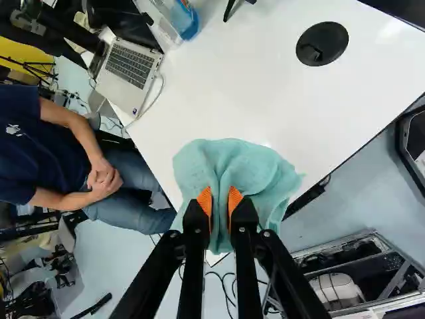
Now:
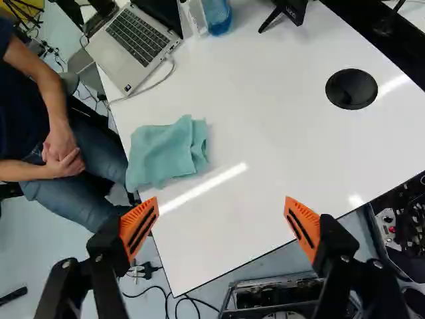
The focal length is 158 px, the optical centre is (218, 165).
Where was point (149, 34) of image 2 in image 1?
[137, 59]
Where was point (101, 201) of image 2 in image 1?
[145, 209]
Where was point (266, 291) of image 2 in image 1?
[311, 260]
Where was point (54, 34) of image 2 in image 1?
[70, 81]
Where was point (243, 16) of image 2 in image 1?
[207, 12]
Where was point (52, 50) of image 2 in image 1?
[73, 95]
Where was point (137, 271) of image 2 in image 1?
hidden
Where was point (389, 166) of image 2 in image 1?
[374, 108]
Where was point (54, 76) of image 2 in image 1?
[81, 119]
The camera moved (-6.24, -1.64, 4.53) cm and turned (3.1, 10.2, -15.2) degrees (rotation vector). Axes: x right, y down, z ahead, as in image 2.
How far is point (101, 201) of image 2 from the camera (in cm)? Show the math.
Same point in image 1: (145, 209)
Lens distortion: small
Without the rotation = (145, 209) rotated by (-3.1, -10.2, 15.2) degrees = (94, 196)
Shift in x = 94 - 101 = -7 px, too small to triangulate
Estimated depth ≈ 72.1 cm
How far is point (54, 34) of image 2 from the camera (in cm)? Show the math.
Same point in image 1: (70, 81)
Lens distortion: too large to triangulate
Estimated depth ≈ 218.6 cm
